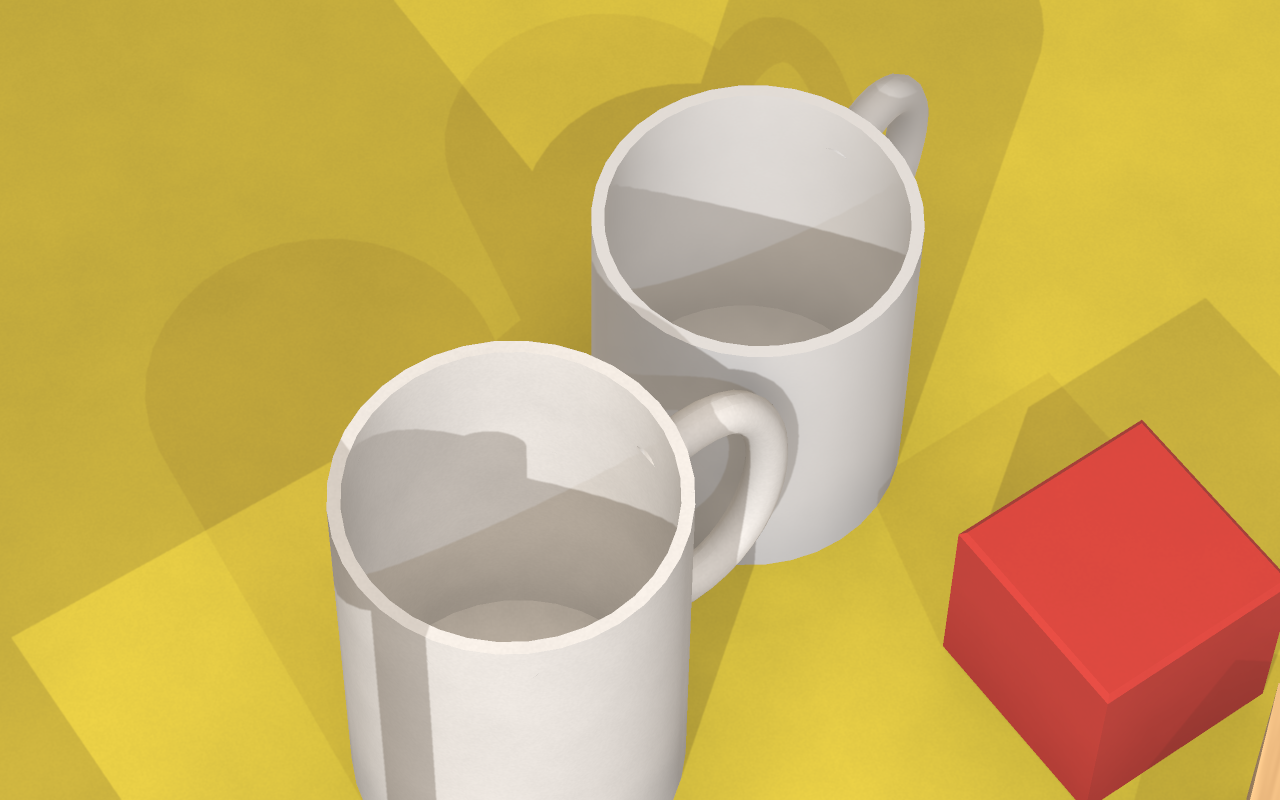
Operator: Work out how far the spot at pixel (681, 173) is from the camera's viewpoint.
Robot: 40 in.
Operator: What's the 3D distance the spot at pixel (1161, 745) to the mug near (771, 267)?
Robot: 6 in.
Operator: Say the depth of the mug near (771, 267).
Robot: 41 in.
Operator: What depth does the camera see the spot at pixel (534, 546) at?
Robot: 39 in.
